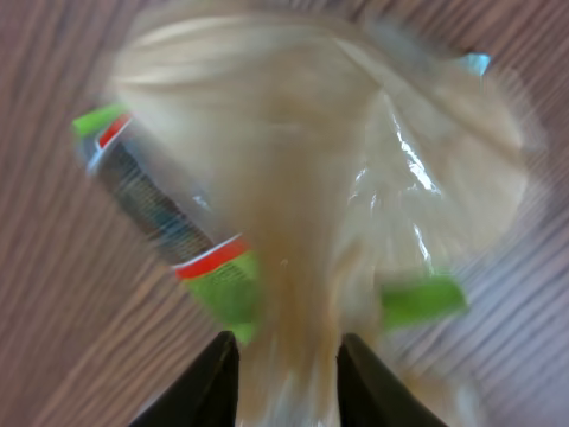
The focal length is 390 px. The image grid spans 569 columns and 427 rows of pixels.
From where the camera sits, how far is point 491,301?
0.23 metres

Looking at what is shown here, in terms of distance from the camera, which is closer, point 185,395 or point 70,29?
point 185,395

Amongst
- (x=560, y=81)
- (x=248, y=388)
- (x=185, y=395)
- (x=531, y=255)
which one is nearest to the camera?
(x=185, y=395)

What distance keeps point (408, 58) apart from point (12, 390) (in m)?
0.35

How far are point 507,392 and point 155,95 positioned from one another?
11.14 inches

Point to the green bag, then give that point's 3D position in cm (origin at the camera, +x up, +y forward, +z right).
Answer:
[221,285], at (-4.4, 23.7, -3.9)

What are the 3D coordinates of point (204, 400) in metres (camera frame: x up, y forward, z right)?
(-0.031, 0.064, -0.013)

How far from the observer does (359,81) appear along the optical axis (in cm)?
19.5

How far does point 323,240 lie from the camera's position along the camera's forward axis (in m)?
0.22

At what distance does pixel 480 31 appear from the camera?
7.37 inches

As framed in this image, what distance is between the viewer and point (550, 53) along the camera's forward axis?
0.616 ft

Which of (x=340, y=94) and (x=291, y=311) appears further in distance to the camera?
(x=291, y=311)

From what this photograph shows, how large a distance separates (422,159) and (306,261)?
86 millimetres

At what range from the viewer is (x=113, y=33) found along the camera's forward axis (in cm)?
20.1

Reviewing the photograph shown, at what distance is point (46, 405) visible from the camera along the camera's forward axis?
0.28 metres

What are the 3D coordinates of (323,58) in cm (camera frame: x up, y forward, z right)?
(7.8, 19.3, 1.9)

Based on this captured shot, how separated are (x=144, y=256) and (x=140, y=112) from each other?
0.289 ft

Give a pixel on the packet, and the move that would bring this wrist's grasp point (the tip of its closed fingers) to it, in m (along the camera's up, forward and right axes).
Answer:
[313,154], offset (0.066, 0.112, 0.015)

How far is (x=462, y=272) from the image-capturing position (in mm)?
226
